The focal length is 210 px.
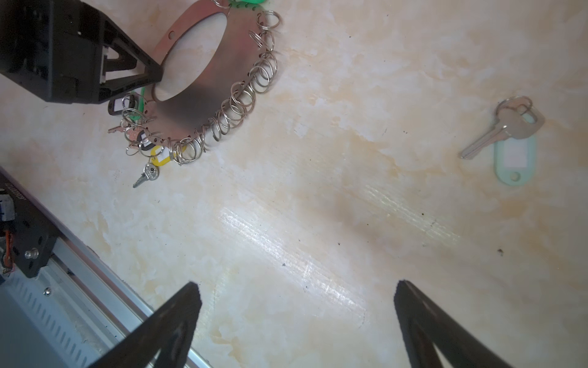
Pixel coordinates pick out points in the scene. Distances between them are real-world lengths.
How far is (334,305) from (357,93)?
0.172 m

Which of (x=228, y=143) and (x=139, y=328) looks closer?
(x=139, y=328)

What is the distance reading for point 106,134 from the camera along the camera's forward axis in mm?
252

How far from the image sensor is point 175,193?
22.3 cm

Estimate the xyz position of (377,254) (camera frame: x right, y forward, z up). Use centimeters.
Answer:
(6.6, 17.0, -6.1)

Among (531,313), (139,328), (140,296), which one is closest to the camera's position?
(139,328)

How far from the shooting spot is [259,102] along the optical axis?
20.1 cm

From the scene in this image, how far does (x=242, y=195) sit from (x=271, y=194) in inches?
1.19

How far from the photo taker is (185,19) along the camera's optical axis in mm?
225

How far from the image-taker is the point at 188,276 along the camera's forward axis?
0.216m

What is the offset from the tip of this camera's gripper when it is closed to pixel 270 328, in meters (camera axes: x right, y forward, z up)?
(-0.024, 0.097, -0.083)

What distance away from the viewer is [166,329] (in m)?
0.077

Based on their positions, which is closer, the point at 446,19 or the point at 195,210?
the point at 446,19

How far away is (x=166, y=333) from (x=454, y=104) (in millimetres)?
217

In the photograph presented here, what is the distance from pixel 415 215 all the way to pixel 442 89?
9.5 centimetres

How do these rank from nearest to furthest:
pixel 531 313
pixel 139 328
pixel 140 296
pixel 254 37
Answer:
pixel 139 328 → pixel 531 313 → pixel 254 37 → pixel 140 296

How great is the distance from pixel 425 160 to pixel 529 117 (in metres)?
0.070

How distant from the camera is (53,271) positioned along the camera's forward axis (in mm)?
268

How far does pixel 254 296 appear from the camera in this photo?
0.645 ft

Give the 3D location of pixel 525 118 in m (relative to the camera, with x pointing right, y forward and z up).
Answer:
(0.161, 0.144, 0.037)

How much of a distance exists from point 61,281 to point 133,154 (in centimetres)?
18.9

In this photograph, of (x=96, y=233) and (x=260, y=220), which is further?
(x=96, y=233)

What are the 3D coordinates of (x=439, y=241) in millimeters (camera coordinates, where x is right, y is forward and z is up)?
(110, 159, -47)

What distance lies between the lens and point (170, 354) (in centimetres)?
8.1

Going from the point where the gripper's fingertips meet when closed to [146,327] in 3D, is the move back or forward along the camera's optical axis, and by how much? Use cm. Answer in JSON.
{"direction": "back", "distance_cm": 2.4}

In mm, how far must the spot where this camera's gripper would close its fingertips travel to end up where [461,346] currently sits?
60

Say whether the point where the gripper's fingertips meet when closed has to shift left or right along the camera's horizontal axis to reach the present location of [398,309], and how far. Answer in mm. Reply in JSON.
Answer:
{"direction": "right", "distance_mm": 45}
